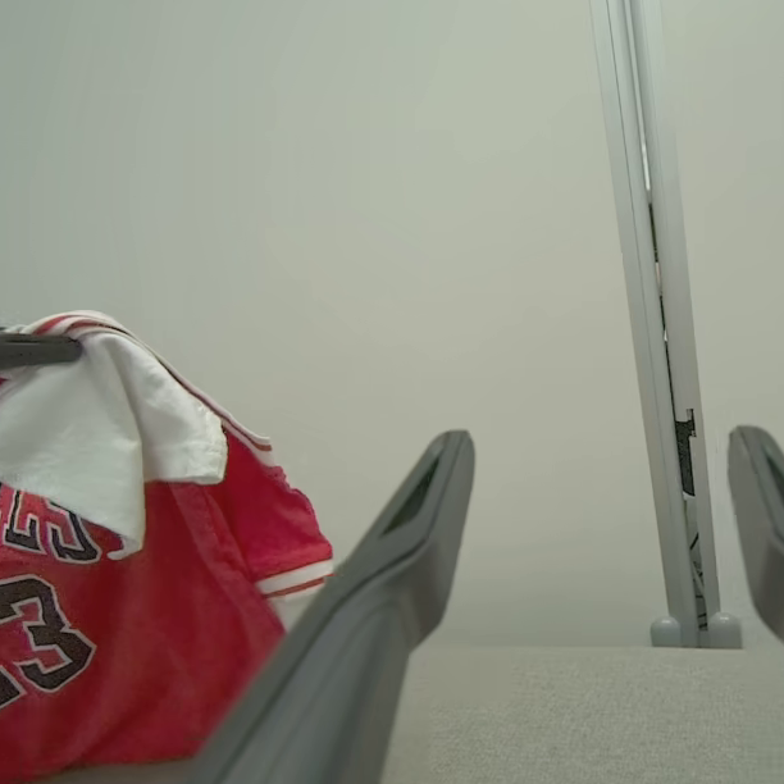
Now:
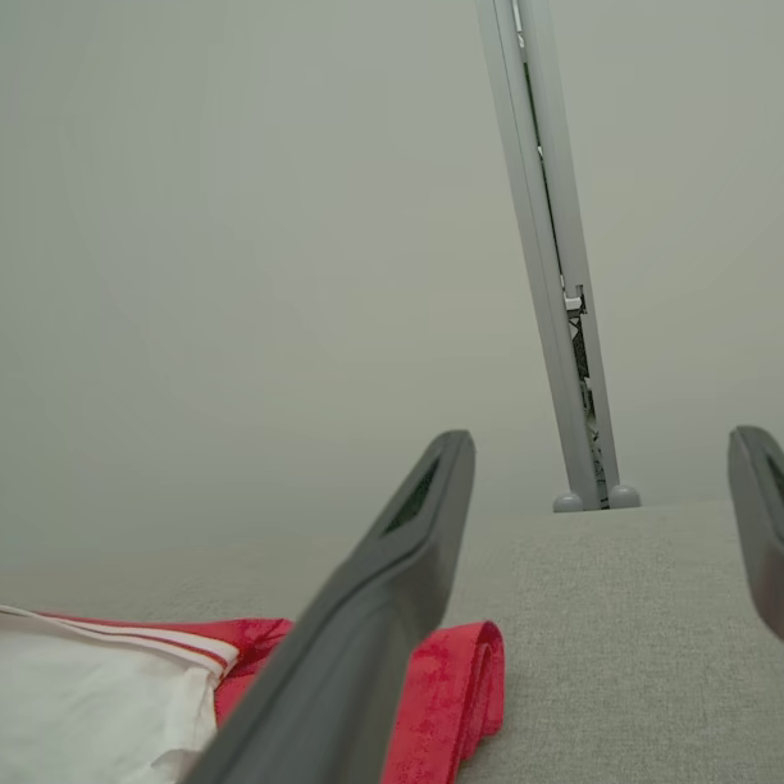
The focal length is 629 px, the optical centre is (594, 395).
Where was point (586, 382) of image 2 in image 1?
[690, 499]
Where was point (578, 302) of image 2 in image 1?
[686, 419]
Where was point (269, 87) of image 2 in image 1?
[416, 213]
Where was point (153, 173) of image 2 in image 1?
[305, 283]
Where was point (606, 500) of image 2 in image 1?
[705, 627]
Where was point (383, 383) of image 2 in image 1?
[491, 486]
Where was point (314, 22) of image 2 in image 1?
[461, 158]
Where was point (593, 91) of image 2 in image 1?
[713, 223]
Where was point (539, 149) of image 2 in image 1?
[658, 274]
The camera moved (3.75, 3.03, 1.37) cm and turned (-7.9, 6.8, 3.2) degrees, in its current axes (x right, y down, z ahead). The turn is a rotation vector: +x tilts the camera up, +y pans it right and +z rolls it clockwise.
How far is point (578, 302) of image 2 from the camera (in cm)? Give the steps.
Same point in image 1: (686, 419)
Lens distortion: small
Corrected for the turn = (686, 419) rotated by (7.9, -6.8, -3.2) degrees = (610, 329)
Parallax in x = 610 - 578 = 32 px
Pixels from centre = 610 - 594 = 16 px
Depth = (focal length · move right - pixels from centre · move ahead) / parallax = (629 · 3.75 - 16 · 1.37) / 32 = (2358.75 - 21.92) / 32 = 2336.83 / 32 = 73.0 cm
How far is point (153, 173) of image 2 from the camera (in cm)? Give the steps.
Same point in image 1: (305, 283)
Lens distortion: too large to triangulate
Estimated depth ≈ 71.1 cm
